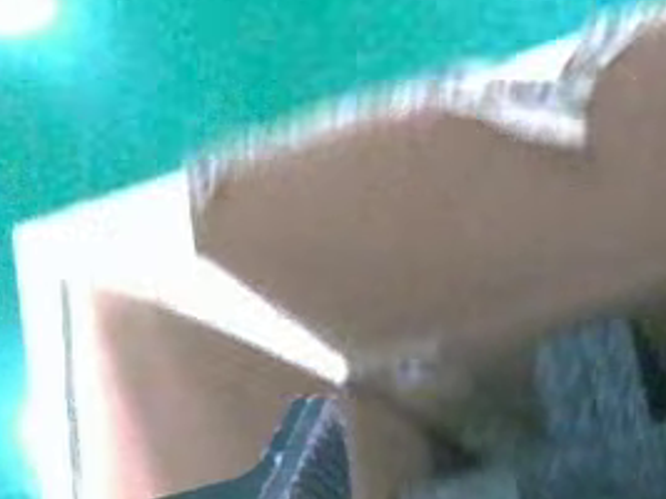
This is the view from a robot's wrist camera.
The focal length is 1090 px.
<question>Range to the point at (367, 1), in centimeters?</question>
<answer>49.6</answer>
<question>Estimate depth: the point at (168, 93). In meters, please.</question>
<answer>0.523</answer>
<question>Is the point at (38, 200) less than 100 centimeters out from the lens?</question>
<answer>yes</answer>
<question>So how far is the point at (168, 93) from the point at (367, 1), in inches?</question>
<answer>3.9</answer>
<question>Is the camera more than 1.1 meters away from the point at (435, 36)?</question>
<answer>no</answer>
